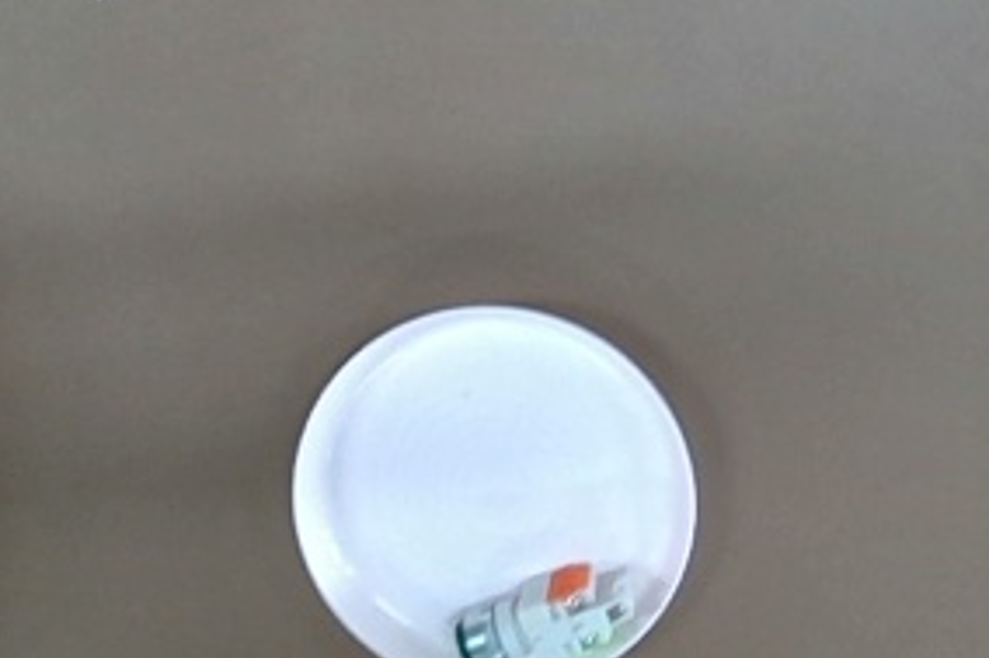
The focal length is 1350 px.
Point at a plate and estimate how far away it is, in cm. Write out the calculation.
Pixel: (489, 447)
Opposite edges: (294, 501), (694, 501)
Span in the image = 694 - 294 = 400 px
Real span ≈ 18.5 cm
Depth = focal length × real span / span in the image = 1350 × 18.5 / 400 = 62.4 cm
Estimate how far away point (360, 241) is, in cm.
61.9
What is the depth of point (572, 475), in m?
0.625
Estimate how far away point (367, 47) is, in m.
0.603
